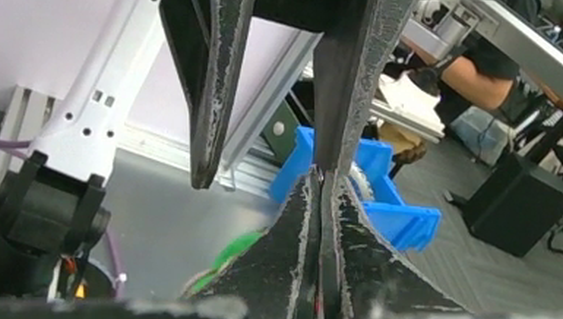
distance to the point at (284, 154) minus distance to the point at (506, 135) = -3.047m
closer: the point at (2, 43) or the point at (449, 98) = The point at (2, 43)
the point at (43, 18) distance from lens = 0.767m
